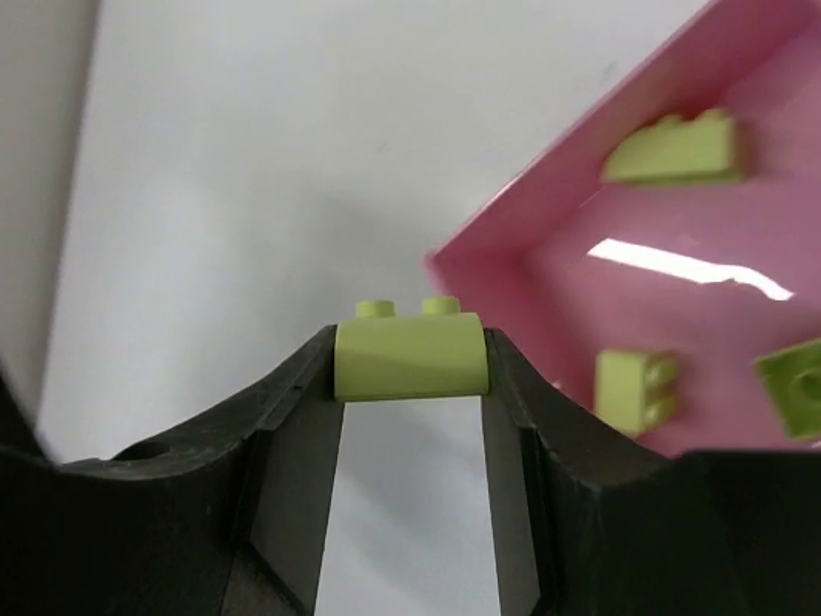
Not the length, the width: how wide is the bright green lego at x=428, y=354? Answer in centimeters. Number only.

1.7

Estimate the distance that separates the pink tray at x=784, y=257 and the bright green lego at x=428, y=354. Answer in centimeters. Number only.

17.8

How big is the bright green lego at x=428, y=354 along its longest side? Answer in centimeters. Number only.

3.2

